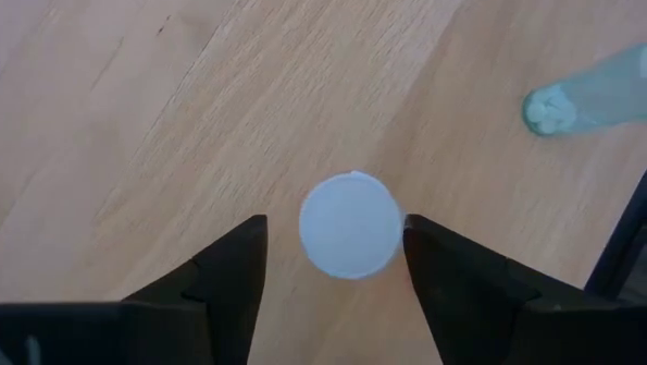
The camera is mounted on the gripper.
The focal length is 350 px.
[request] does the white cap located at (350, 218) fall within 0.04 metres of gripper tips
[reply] Yes.
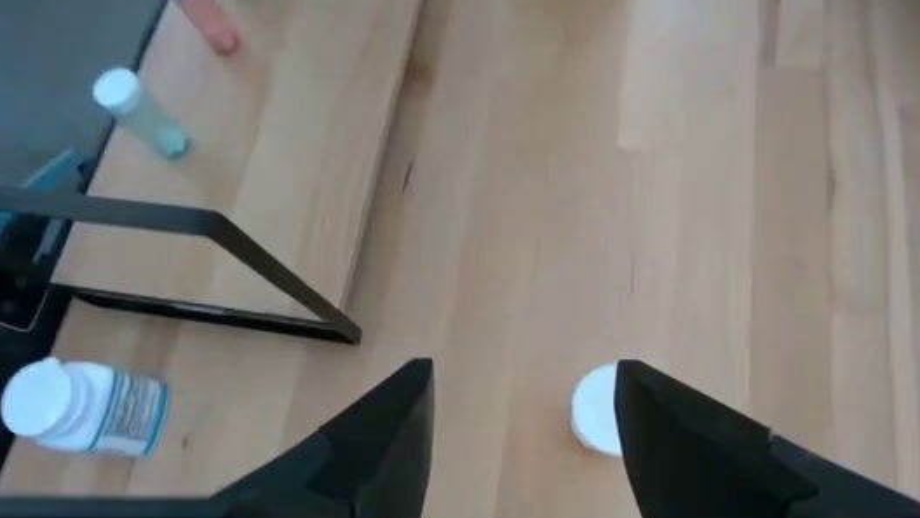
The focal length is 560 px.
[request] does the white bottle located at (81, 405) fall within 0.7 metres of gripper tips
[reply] Yes.
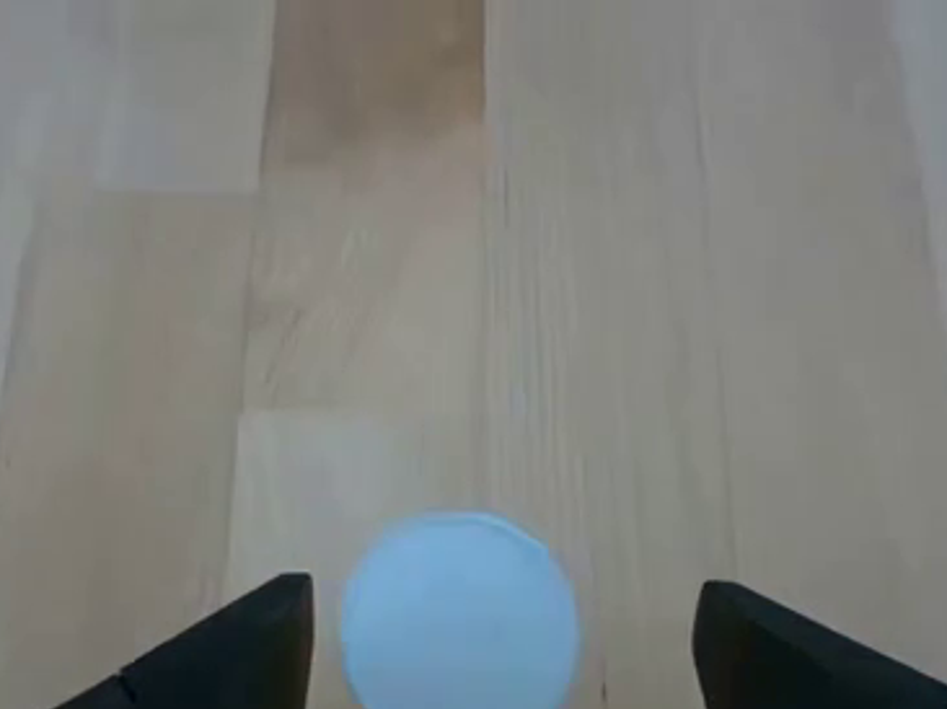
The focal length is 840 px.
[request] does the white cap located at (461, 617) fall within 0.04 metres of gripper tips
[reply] Yes.
